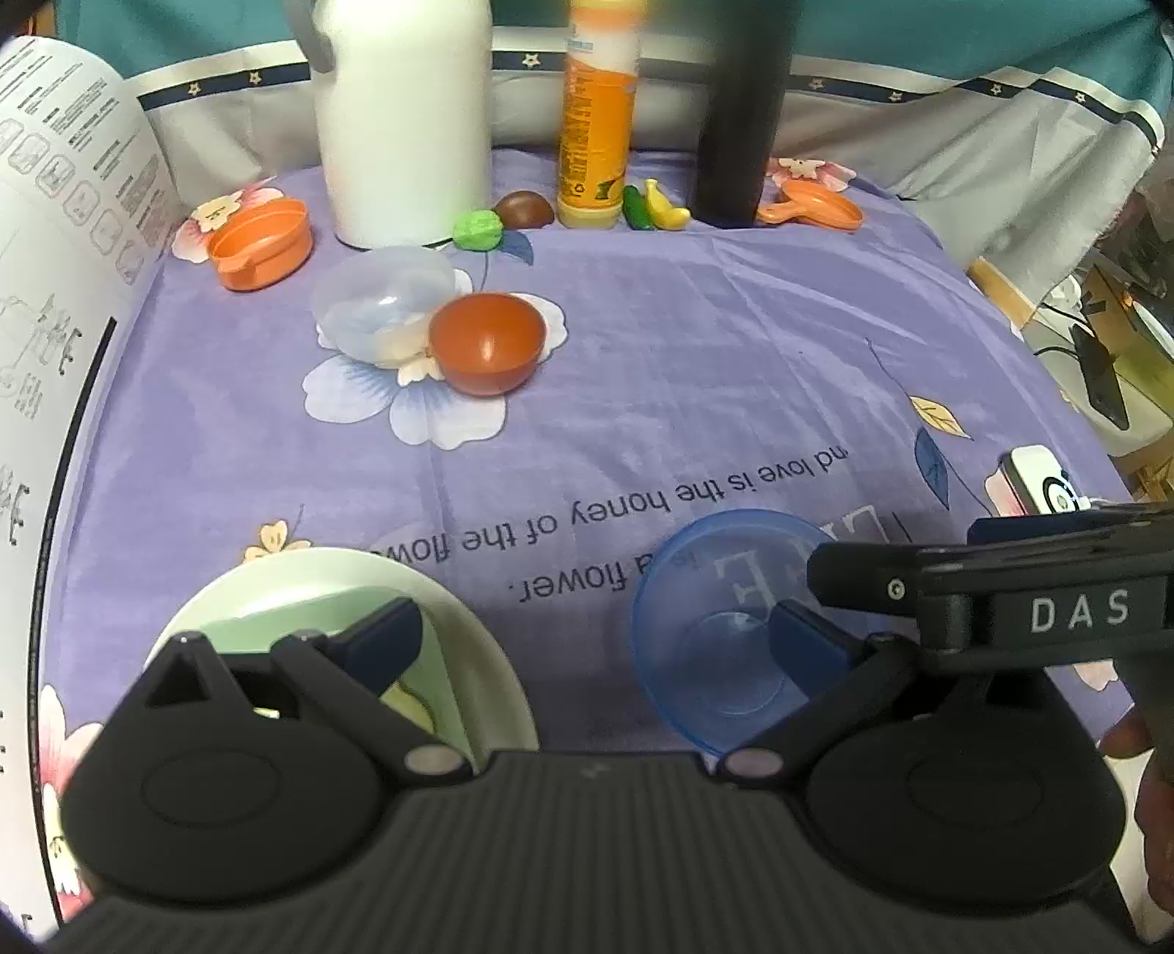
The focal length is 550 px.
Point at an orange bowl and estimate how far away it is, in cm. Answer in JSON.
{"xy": [489, 341], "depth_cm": 28.7}
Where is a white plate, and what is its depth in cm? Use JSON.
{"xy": [470, 624], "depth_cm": 20.4}
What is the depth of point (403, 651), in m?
0.126
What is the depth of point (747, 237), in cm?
42.7
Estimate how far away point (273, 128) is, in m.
0.395
